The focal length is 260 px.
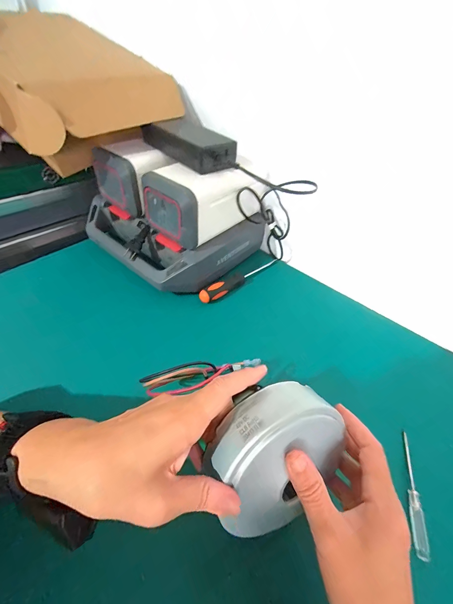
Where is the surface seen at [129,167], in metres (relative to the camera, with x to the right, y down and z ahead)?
(-0.147, -0.205, 0.395)

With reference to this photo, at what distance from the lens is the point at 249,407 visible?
0.669 ft

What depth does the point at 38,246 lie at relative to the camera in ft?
1.78

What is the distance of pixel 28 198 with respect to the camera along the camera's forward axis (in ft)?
1.57

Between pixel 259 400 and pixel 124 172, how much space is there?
0.39 metres

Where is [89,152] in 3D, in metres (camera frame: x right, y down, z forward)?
(-0.220, -0.239, 0.415)

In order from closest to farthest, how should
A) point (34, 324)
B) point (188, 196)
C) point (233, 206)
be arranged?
point (188, 196), point (233, 206), point (34, 324)

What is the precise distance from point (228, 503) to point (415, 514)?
0.710 ft

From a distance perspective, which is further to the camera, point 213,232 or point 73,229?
point 73,229

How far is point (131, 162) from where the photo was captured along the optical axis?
39.7 cm

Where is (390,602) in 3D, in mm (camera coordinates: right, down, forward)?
(90, 166, 143)

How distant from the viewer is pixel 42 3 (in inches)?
24.29

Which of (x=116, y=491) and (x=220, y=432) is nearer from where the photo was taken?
(x=116, y=491)

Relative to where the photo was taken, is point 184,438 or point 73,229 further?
point 73,229

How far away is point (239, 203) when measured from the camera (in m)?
0.41

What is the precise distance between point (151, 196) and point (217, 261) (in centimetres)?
13.9

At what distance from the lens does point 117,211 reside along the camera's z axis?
483 mm

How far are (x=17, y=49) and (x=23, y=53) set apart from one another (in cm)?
2.7

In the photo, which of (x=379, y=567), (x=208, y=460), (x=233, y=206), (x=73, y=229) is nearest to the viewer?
(x=379, y=567)

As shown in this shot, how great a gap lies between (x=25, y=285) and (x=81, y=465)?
1.467ft

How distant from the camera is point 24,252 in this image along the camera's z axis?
525 mm

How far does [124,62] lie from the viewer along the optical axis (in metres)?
0.36

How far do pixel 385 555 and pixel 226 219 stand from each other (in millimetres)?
399
